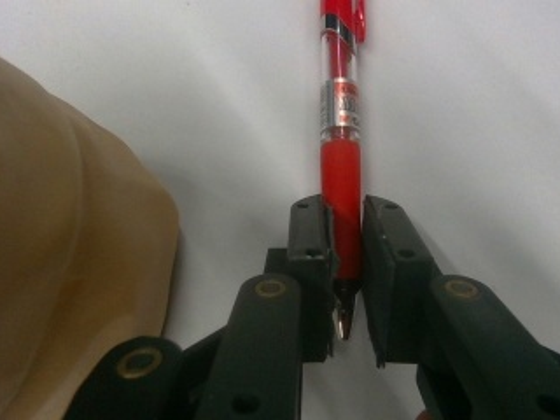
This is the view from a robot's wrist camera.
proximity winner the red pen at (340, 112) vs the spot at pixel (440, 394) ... the spot at pixel (440, 394)
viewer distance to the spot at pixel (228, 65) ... 0.130m
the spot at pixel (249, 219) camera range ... 0.118m
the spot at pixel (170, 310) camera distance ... 0.113m
